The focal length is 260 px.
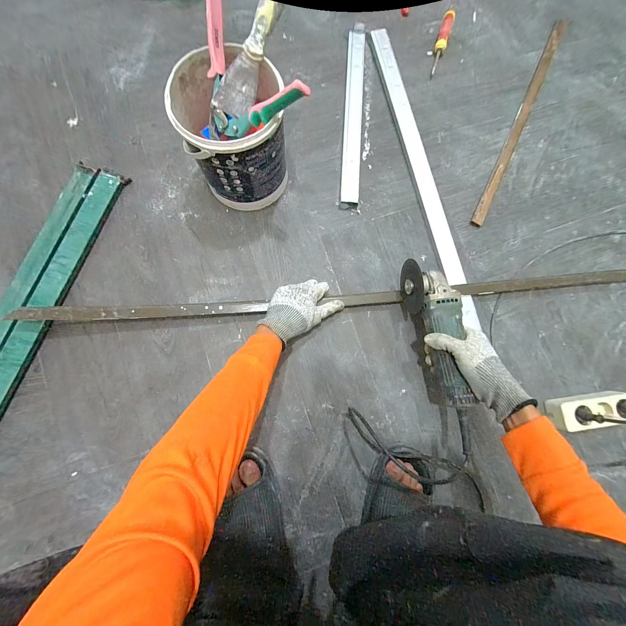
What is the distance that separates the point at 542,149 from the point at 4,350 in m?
1.250

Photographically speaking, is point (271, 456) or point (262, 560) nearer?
point (262, 560)

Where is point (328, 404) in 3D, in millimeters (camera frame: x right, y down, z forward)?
(32, 186, 537)

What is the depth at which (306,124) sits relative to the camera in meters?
0.618

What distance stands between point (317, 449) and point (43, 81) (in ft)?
3.252

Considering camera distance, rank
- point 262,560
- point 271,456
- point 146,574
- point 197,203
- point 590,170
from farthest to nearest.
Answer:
1. point 590,170
2. point 197,203
3. point 271,456
4. point 262,560
5. point 146,574

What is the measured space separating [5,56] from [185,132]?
609mm

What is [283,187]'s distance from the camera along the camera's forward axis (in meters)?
0.591

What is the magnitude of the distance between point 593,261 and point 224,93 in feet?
2.797

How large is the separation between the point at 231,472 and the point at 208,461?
4.1cm

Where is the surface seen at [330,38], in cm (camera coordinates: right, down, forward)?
(4.4, -68.7, 66.3)

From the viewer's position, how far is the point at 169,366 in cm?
53.1

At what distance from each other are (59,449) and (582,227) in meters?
1.219

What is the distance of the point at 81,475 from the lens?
50.0cm

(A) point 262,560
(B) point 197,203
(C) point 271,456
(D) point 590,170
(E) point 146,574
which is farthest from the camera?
(D) point 590,170

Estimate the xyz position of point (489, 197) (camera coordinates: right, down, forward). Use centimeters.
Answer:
(40.6, -26.6, 61.0)

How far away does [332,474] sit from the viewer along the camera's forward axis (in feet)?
1.702

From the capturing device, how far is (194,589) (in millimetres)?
191

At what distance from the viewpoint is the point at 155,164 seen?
1.902 feet

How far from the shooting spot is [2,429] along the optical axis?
1.639 feet

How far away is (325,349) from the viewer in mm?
552

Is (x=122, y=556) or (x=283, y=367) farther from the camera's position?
(x=283, y=367)

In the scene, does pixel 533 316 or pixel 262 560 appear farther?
pixel 533 316
